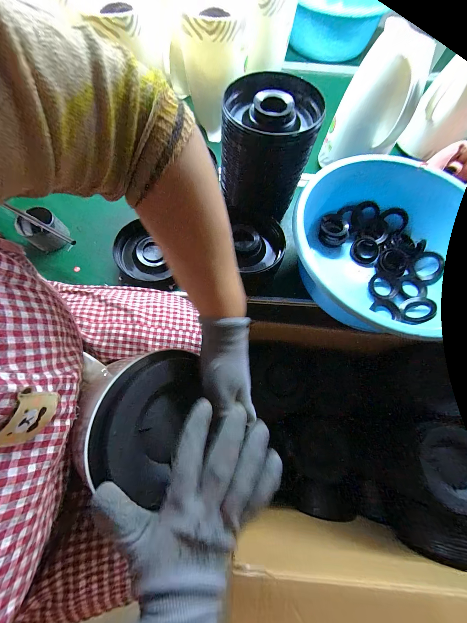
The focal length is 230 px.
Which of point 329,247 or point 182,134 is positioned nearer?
point 182,134

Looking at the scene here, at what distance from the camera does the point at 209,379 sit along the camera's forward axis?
0.798ft

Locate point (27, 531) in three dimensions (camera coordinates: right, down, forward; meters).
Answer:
(-0.140, 0.150, 0.157)

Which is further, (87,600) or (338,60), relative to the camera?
(338,60)

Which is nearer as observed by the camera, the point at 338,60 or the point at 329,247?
the point at 329,247

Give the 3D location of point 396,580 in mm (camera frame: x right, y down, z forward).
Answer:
(260, 429, 368)

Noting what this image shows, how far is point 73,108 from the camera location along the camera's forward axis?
146 mm

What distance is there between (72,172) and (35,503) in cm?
23.8

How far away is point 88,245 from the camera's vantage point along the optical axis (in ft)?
1.764

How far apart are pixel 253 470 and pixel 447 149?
77.3cm

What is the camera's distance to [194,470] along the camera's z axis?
0.634 feet

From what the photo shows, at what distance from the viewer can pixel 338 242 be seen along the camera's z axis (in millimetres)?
532

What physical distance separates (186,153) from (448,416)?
0.649 metres

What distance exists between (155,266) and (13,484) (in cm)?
40.4

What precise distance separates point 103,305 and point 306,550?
0.564 m

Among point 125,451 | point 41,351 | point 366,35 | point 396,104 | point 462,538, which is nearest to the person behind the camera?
point 41,351

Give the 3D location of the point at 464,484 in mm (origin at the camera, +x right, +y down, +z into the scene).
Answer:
(426, 319, 425)

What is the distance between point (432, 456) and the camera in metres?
0.468

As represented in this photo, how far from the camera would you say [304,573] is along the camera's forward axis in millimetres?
367

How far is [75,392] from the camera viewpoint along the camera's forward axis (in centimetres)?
20.8

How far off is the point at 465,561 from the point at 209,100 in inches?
48.64

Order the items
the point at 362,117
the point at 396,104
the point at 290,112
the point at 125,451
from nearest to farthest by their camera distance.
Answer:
the point at 125,451
the point at 290,112
the point at 396,104
the point at 362,117

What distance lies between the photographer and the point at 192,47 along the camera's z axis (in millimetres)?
541
